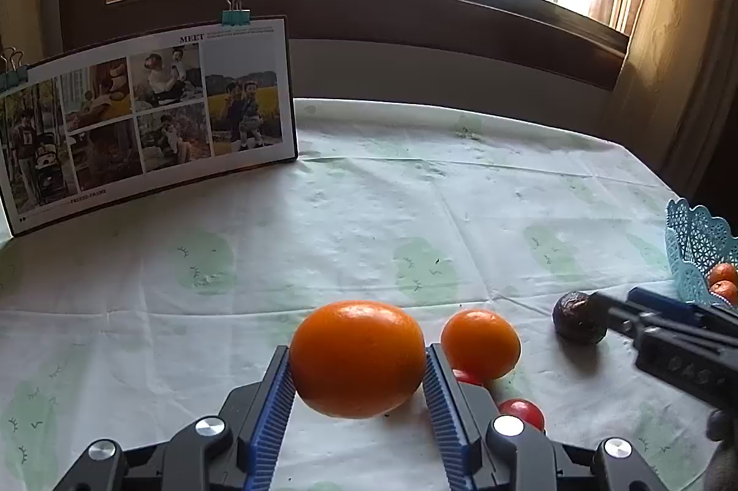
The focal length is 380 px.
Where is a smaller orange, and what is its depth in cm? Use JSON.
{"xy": [481, 335], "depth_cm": 18.3}
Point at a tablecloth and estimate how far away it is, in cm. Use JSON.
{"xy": [149, 319], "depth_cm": 20.3}
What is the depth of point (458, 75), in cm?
70.2
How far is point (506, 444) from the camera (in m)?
0.069
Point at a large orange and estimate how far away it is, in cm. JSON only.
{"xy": [357, 358], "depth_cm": 10.2}
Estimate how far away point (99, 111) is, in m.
0.246
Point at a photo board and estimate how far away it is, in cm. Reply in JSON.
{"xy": [143, 117], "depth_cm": 26.9}
